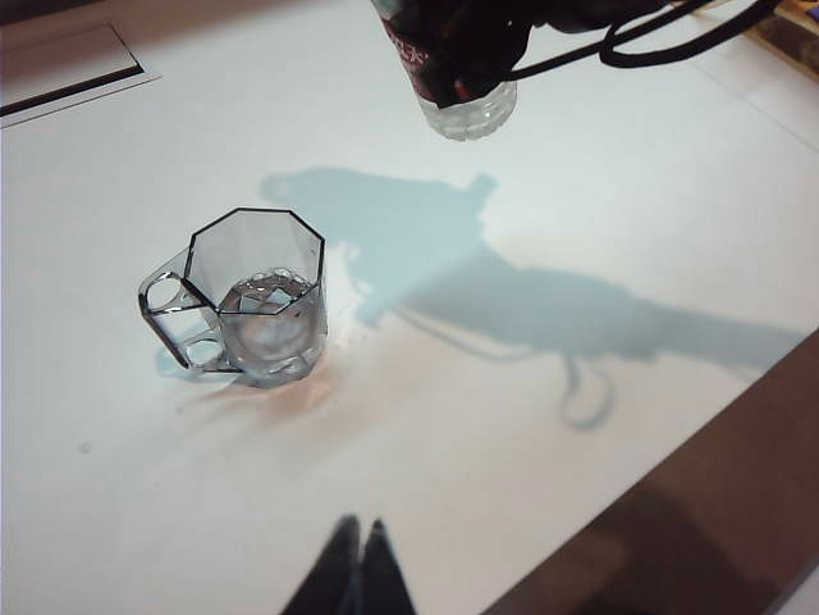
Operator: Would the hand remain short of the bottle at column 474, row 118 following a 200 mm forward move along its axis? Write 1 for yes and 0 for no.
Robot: 1
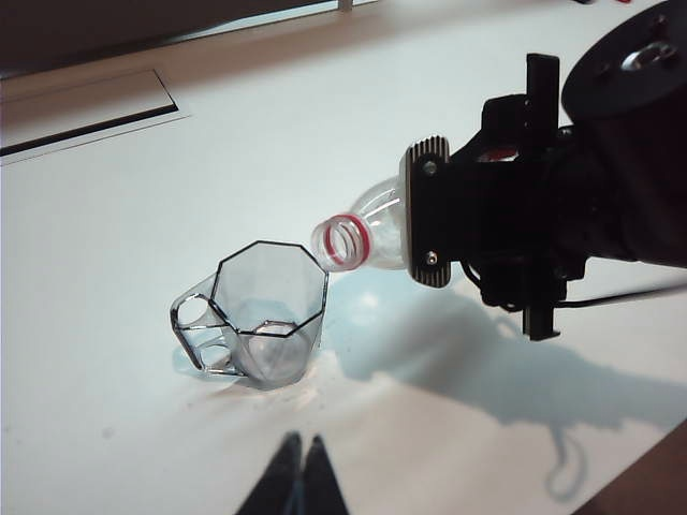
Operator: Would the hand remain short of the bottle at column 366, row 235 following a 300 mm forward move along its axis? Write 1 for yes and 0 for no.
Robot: 0
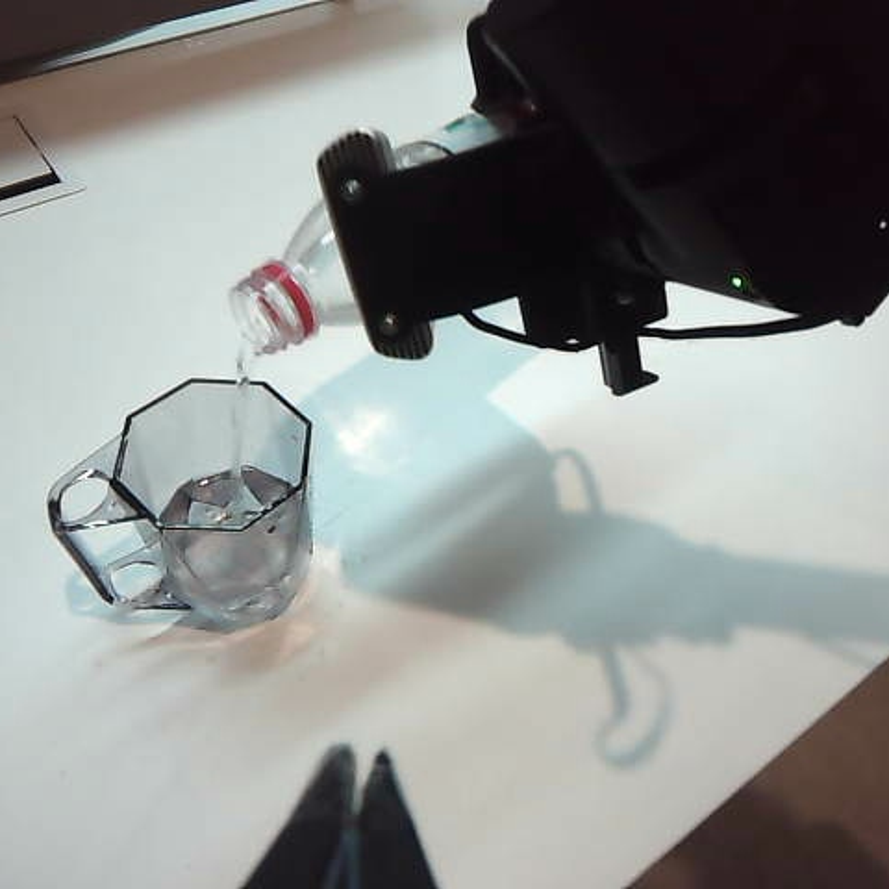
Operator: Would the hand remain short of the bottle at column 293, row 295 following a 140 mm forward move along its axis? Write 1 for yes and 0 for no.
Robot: 1
